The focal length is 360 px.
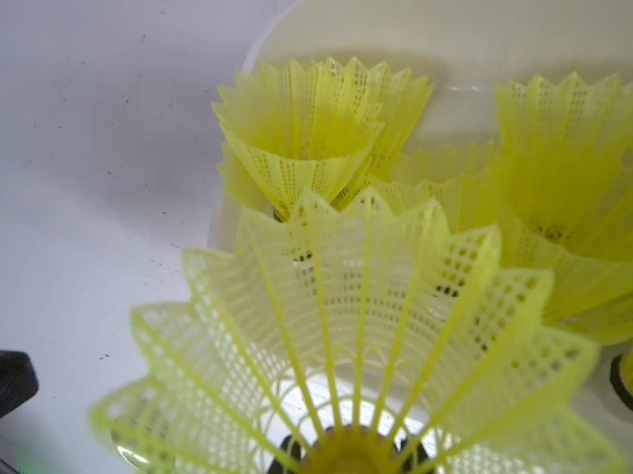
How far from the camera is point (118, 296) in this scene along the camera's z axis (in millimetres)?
281

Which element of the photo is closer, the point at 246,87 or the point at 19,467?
the point at 246,87

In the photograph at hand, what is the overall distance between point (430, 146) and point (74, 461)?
0.339 metres

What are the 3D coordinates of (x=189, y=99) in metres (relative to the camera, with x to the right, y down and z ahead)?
(-0.091, -0.092, 0.269)

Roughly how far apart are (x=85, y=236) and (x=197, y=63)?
6.11 inches

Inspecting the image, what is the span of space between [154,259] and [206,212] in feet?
0.177

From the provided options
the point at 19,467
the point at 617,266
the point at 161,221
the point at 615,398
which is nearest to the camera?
the point at 617,266

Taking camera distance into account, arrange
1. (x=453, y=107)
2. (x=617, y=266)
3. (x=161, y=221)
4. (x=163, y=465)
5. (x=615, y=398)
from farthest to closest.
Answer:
1. (x=161, y=221)
2. (x=453, y=107)
3. (x=615, y=398)
4. (x=617, y=266)
5. (x=163, y=465)

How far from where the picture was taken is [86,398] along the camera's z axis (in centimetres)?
28.6

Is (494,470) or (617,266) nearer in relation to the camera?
(494,470)

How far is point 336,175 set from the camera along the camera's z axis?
6.06 inches

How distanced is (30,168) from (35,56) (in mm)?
94

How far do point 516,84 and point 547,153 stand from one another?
0.031 metres

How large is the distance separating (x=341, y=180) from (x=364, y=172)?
0.084 ft

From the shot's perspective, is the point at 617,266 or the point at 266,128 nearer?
the point at 617,266

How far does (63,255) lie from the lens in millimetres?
306

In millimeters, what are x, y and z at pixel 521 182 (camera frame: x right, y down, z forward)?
(86, -21, 143)

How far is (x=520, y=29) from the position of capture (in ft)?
0.494

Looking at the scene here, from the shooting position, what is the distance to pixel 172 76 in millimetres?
277

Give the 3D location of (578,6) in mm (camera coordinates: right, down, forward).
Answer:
(105, -86, 138)

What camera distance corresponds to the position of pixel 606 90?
0.130m

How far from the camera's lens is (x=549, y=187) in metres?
0.142

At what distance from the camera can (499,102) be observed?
15.4cm
